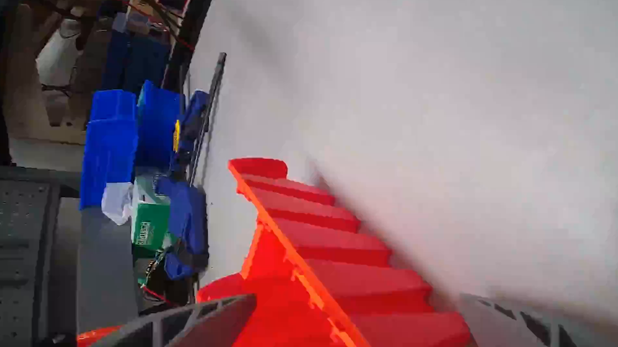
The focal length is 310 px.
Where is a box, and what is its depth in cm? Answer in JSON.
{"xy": [149, 207], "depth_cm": 46.8}
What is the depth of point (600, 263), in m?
0.107
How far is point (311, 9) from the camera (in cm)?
26.0
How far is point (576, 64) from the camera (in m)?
0.115
